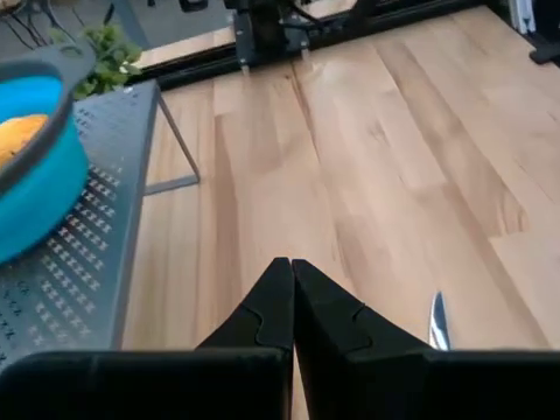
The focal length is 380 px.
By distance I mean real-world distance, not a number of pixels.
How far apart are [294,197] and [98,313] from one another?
27.8 cm

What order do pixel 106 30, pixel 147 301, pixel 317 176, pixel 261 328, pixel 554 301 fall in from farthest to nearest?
1. pixel 106 30
2. pixel 317 176
3. pixel 147 301
4. pixel 554 301
5. pixel 261 328

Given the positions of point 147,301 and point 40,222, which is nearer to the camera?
point 40,222

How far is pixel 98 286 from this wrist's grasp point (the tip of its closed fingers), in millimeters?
177

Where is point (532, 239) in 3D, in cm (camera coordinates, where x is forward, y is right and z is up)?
(36.9, 23.8, -2.8)

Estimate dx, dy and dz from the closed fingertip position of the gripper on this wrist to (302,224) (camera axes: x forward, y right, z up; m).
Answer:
(0.321, 0.021, 0.004)

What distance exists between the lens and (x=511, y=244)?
0.370m

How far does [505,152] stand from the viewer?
1.447 feet

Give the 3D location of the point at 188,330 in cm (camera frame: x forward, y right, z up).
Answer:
(37.3, -9.3, -12.1)

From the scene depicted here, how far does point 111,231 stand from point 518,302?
1.117ft

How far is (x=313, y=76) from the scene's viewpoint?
61.1 cm

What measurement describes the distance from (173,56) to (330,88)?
36.1 cm

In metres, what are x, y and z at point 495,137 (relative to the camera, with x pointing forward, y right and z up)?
(0.459, 0.253, 0.086)

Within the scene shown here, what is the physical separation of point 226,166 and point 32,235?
292mm

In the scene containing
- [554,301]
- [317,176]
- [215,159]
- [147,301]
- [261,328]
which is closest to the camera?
[261,328]

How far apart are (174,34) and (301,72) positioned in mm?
2548

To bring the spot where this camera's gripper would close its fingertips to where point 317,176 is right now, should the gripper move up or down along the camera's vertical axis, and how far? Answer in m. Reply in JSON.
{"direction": "up", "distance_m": 0.061}

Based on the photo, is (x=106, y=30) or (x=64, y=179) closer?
(x=64, y=179)

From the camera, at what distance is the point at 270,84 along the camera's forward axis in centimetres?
62.1

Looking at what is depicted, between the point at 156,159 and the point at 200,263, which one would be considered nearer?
the point at 200,263

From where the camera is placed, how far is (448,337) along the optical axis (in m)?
0.326

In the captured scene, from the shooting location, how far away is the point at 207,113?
0.605 m

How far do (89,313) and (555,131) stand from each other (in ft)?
1.669

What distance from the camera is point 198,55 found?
69.3 centimetres

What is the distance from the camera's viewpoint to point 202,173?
517 mm

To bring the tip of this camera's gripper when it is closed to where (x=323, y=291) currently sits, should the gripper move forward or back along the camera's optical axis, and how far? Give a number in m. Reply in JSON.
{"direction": "back", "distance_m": 0.026}

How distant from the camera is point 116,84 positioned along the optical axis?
21.95 inches
